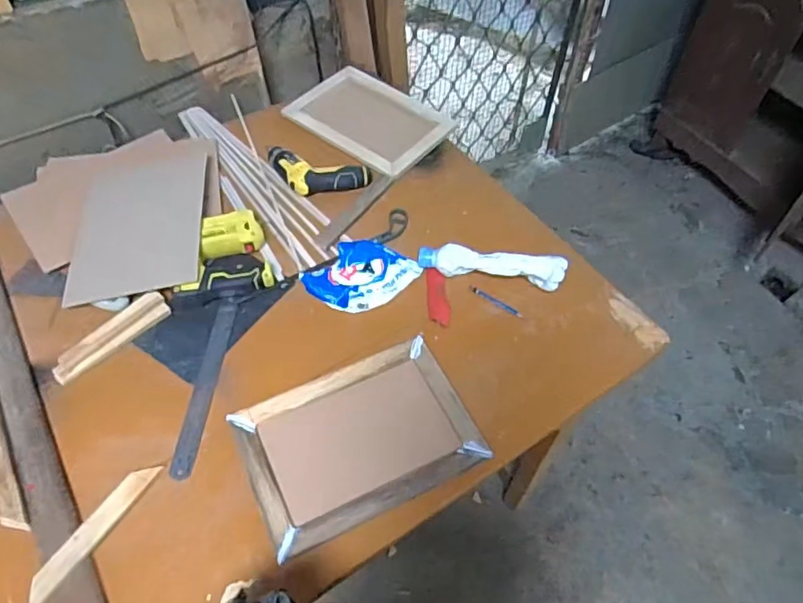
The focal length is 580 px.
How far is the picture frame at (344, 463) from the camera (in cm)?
78.2
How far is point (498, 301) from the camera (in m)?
0.912
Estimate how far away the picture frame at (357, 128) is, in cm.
116.3
